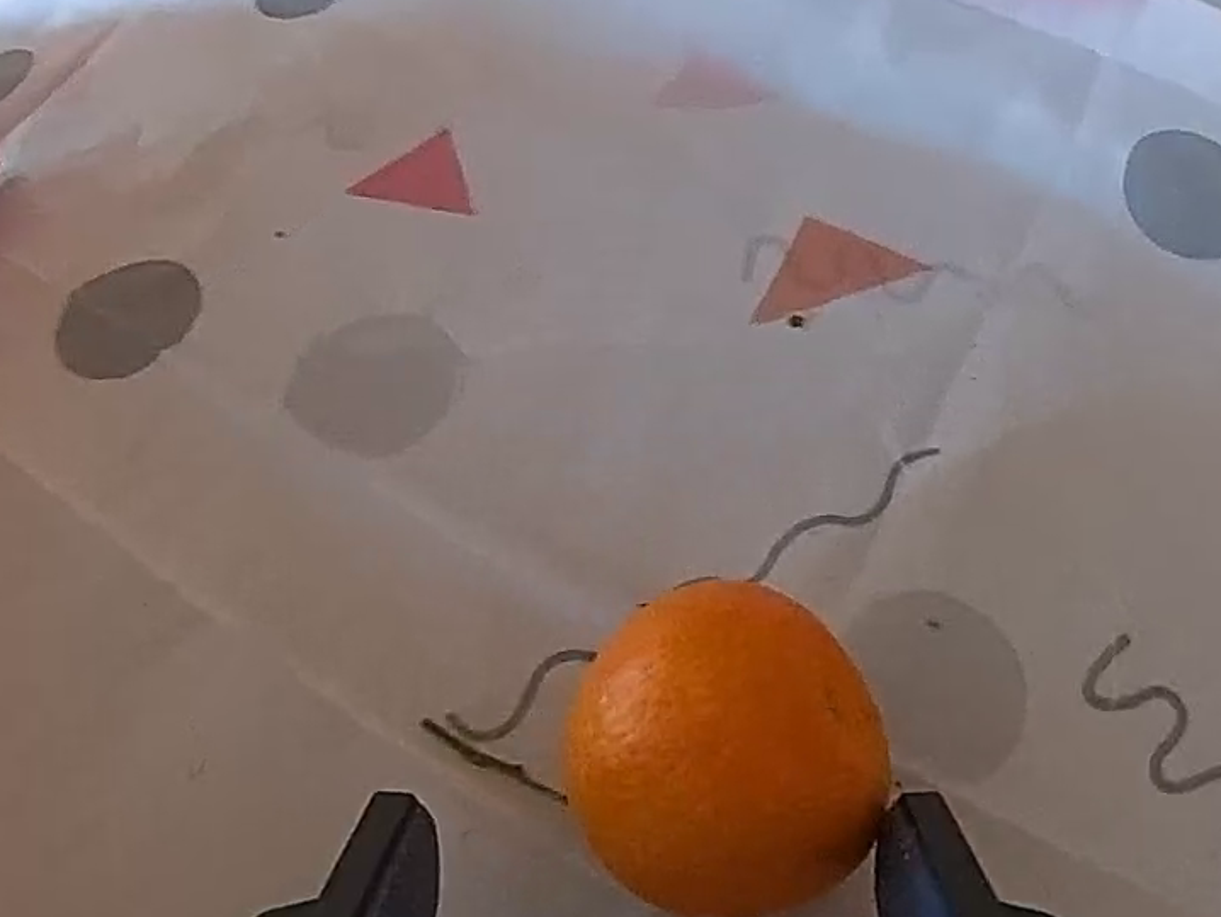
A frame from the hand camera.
The orange at (728, 773) has a width of 4 cm.
